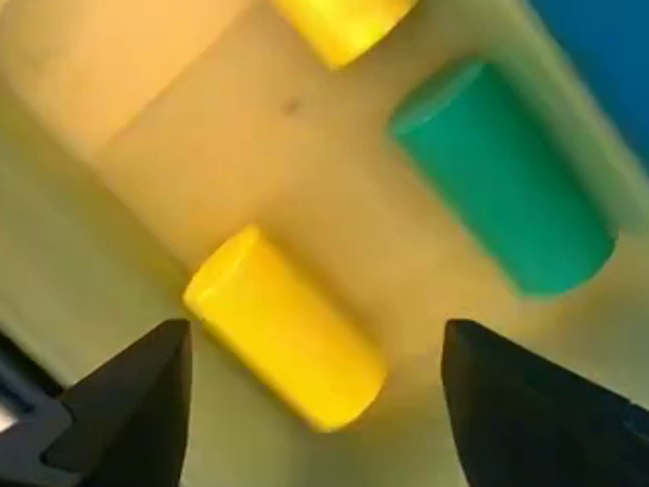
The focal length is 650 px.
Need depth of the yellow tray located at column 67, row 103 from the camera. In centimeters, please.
19.6 centimeters, roughly.
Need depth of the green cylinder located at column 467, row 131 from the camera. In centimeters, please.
15.7 centimeters, roughly.
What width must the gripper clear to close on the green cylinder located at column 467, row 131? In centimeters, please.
It measures about 2.8 centimeters.
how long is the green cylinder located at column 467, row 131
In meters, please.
close to 0.066 meters
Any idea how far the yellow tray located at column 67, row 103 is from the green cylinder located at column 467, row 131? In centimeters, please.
Looks like 11.5 centimeters.
